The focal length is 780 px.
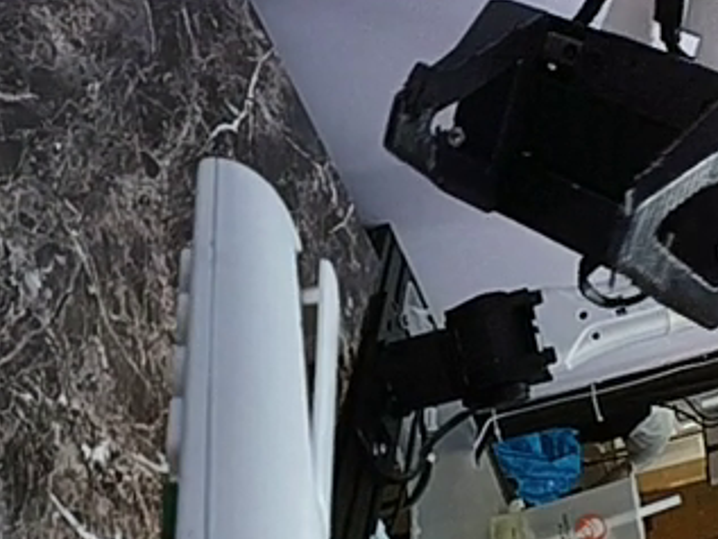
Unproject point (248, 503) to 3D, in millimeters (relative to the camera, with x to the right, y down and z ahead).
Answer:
(-13, 28, 89)

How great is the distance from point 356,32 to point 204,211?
63.7 cm

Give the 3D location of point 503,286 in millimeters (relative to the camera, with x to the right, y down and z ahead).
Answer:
(164, 18, 868)

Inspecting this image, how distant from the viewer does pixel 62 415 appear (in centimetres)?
30.2

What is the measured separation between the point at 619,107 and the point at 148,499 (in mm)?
261

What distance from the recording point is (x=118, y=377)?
345 mm

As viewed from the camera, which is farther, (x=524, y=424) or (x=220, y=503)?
(x=524, y=424)

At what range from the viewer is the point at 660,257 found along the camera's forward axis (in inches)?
7.23

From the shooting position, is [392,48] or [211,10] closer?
[211,10]

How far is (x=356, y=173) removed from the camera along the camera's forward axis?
31.56 inches

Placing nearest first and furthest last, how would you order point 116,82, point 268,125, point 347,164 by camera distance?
point 116,82 < point 268,125 < point 347,164

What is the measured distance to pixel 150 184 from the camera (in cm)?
41.9

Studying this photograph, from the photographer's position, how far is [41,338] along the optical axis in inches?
11.99

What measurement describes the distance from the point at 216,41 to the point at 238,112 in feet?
0.191

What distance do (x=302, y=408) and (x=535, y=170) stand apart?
0.518 feet

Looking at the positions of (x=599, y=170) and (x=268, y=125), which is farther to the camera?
(x=268, y=125)

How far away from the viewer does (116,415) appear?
337 mm

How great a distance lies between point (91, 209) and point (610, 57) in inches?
9.96

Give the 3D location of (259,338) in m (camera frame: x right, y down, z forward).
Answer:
(-0.014, 0.010, 0.111)

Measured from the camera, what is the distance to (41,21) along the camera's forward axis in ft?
1.190

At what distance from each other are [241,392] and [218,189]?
44 mm

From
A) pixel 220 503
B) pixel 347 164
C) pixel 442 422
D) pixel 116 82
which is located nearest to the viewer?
pixel 220 503

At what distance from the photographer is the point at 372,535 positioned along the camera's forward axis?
0.565 meters
